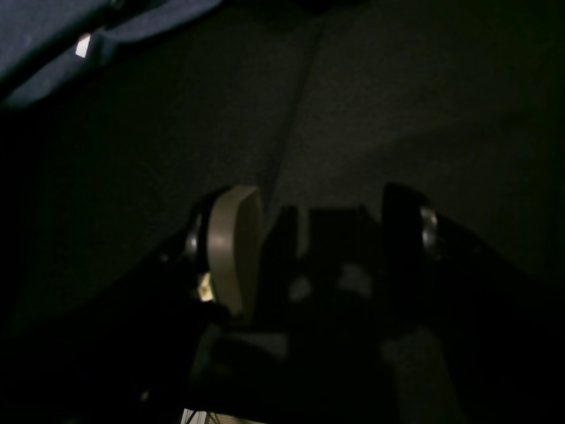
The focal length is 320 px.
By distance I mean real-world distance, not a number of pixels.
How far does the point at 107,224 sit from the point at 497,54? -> ~367 millimeters
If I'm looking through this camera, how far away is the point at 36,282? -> Estimated at 259 millimeters.
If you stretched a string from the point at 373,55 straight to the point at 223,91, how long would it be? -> Just about 137 millimeters.
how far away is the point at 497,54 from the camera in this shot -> Close to 278 millimeters.
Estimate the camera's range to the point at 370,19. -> The camera is 291 millimeters from the point at 370,19.
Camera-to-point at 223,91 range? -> About 283 millimeters from the camera.
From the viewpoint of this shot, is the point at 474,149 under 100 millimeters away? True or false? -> False.
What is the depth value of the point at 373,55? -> I'd say 284 millimeters.
